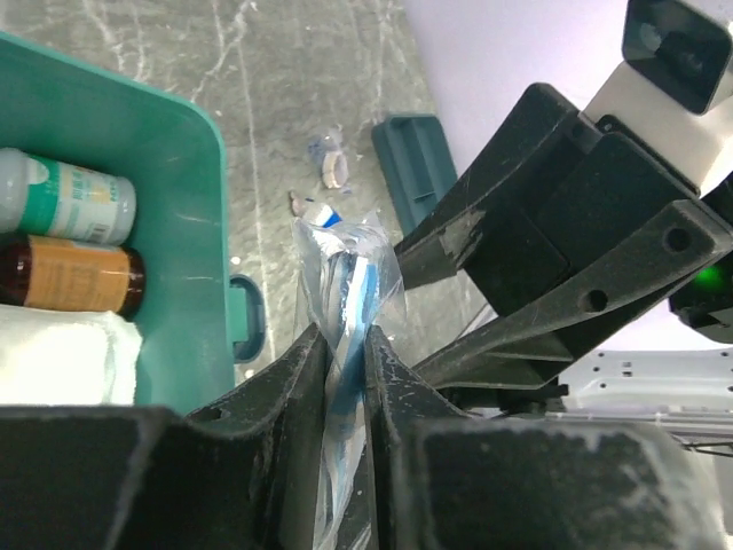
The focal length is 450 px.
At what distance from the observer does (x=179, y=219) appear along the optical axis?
25.1 cm

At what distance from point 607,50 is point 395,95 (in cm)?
30.5

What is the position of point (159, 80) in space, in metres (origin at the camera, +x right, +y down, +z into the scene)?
(-0.162, -0.156, 0.350)

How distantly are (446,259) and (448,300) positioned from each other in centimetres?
44.5

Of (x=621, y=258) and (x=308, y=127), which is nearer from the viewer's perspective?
(x=621, y=258)

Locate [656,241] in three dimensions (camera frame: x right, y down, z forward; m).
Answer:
(0.098, -0.012, 0.149)

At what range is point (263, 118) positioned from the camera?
42.9 cm

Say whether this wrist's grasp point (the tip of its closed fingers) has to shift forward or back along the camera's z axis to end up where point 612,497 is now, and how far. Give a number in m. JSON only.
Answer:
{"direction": "back", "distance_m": 0.119}

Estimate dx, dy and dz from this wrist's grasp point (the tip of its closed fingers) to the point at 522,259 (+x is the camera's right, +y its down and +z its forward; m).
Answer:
(0.071, -0.027, 0.056)

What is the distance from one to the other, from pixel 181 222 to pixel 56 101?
79 millimetres

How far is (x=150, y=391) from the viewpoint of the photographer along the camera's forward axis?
254 millimetres

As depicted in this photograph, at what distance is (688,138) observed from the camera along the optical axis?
0.16 metres

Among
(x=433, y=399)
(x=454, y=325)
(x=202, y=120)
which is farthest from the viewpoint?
(x=454, y=325)

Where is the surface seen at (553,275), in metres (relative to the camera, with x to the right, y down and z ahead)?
(0.082, -0.001, 0.194)

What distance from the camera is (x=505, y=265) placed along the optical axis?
21.2 centimetres

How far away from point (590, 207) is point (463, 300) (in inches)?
20.08

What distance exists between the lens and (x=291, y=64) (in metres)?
0.47

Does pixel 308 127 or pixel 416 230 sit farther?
pixel 308 127

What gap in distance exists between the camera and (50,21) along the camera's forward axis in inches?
11.65

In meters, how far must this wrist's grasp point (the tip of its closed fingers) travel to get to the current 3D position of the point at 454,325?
0.51

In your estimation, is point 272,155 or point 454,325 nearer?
point 272,155

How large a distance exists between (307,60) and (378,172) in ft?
0.50

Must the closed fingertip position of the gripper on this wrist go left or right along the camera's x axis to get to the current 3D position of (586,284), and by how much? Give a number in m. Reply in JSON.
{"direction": "right", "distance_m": 0.079}

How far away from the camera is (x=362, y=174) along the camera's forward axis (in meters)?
0.54

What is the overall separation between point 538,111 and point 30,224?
0.26 m

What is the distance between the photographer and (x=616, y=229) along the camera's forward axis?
0.562ft

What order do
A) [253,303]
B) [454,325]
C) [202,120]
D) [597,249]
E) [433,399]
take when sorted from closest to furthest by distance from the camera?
[433,399], [597,249], [202,120], [253,303], [454,325]
